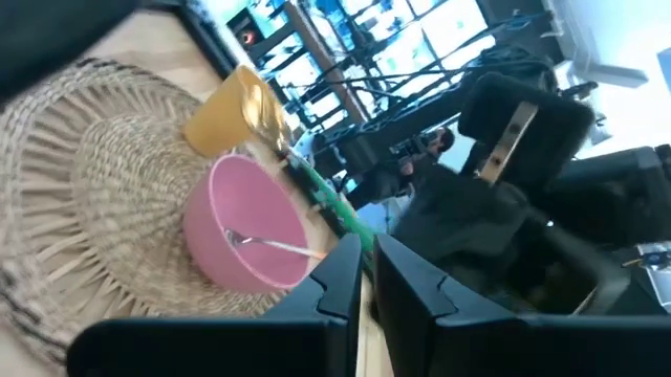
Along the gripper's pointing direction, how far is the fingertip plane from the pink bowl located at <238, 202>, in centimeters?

27.5 cm.

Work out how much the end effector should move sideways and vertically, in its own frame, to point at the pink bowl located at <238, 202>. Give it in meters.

0.128 m left, 0.093 m down.

